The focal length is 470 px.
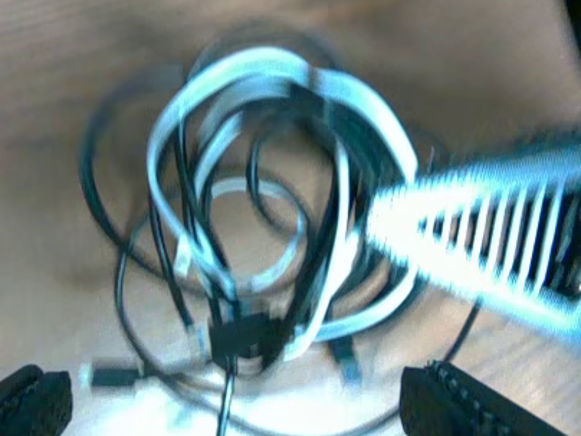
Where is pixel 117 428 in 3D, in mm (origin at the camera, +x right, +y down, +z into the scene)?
(-102, 124, 262)

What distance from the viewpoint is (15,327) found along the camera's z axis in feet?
0.84

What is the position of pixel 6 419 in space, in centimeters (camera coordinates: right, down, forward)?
(-4.5, 3.2, 6.8)

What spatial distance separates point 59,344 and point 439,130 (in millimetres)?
304

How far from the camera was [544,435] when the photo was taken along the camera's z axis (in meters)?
0.07

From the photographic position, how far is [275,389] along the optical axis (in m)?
0.29

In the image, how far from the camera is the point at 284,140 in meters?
0.33

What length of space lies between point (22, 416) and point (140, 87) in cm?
26.8

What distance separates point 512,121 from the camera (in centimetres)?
38.8

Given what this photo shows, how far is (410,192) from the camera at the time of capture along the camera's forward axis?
5.83 inches

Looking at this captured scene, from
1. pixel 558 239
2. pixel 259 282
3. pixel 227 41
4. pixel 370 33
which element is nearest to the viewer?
pixel 558 239

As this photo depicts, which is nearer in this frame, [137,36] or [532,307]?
[532,307]

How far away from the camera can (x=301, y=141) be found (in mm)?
332

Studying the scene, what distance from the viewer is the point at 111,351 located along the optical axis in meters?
0.27

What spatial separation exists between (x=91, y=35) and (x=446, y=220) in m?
0.27

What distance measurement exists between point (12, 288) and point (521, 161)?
26.5 centimetres

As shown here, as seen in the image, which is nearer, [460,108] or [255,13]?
[255,13]

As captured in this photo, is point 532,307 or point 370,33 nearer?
point 532,307

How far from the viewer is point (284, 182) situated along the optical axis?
32.2 cm

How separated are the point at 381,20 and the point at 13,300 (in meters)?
0.33

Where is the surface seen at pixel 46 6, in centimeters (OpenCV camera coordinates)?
(-16.3, -14.2, 29.8)

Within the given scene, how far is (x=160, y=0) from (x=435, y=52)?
213 millimetres

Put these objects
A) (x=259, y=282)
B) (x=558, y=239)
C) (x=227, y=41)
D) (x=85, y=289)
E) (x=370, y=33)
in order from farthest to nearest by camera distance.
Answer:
(x=370, y=33), (x=227, y=41), (x=259, y=282), (x=85, y=289), (x=558, y=239)
